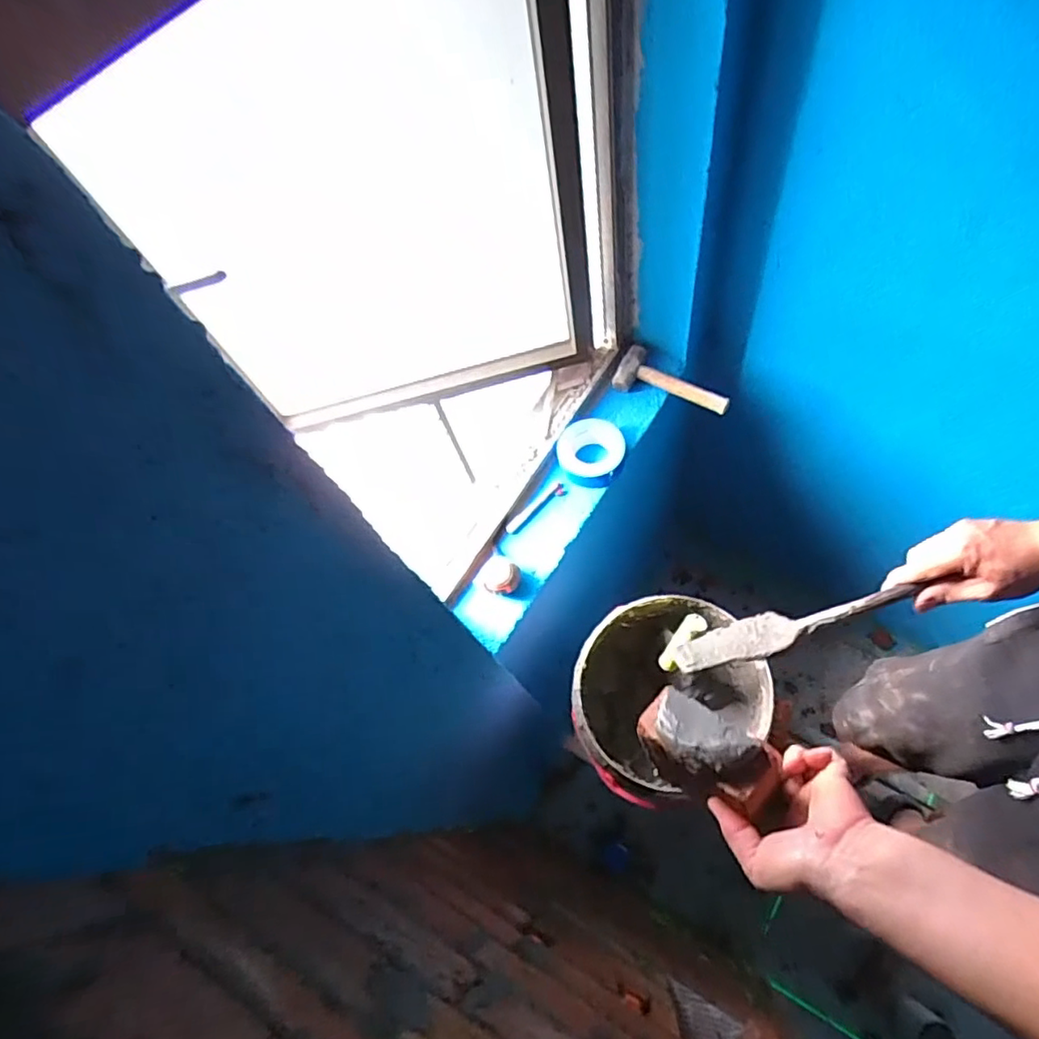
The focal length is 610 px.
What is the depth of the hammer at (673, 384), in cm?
126.2
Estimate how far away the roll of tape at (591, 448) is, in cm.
119.1
